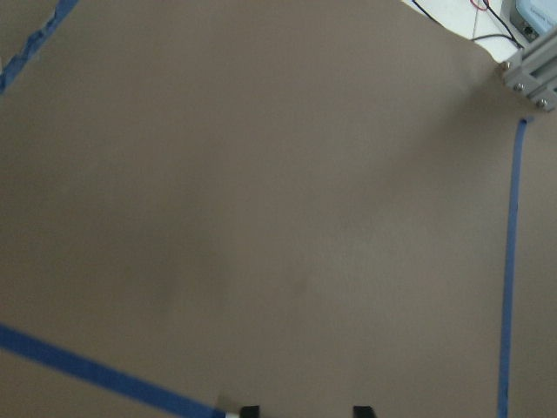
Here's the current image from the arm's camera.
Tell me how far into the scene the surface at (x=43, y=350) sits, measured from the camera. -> 0.21 m, roughly.
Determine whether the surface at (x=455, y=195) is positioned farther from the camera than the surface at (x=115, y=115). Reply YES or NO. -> YES.
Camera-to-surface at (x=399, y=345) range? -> The surface at (x=399, y=345) sits about 0.28 m away.
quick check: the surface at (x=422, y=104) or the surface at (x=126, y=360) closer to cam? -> The surface at (x=126, y=360).
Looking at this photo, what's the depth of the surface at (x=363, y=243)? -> Its depth is about 0.30 m.
